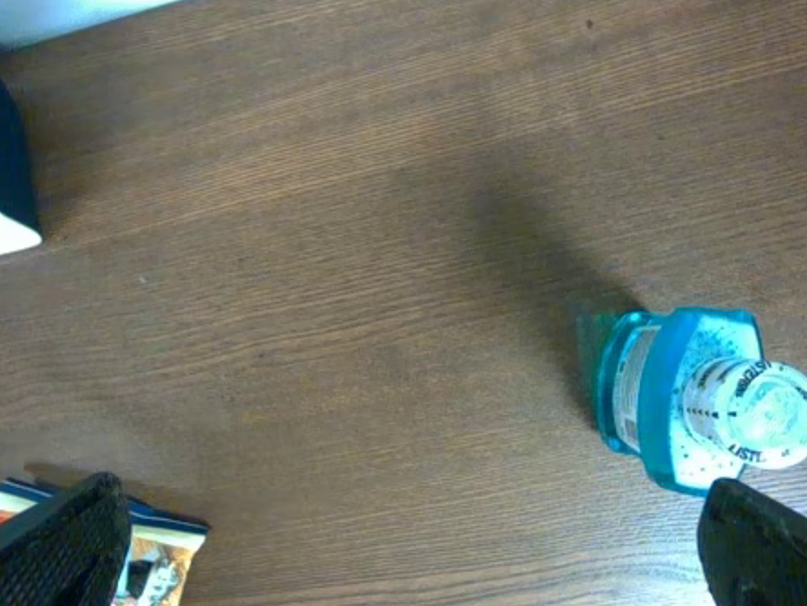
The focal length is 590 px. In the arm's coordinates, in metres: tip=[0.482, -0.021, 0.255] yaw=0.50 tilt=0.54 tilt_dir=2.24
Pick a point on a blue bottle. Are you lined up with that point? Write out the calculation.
Blue bottle: at (709, 410)
Going straight down, the gripper lands at: (456, 397)
Offset right in the image ≈ 0.083 m
Offset up in the image ≈ 0.007 m, ignoring height (the point only appears below the landing spot because of the viewpoint)
Image right, in the arm's axes = (cos(yaw), sin(yaw)) = (cos(0.50), sin(0.50)) = (0.878, 0.479)
Image up, in the arm's axes = (-sin(yaw), cos(yaw)) = (-0.479, 0.878)
Move = offset right * image right + offset up * image up = 0.083 * (0.878, 0.479) + 0.007 * (-0.479, 0.878) = (0.070, 0.046) m
Target = tip + move = (0.482, -0.021) + (0.070, 0.046) = (0.552, 0.025) m
Length of the move = sqrt(0.070^2 + 0.046^2) = 0.084 m
Lined up (within 0.02 m)? 0.084 >= 0.02, so no
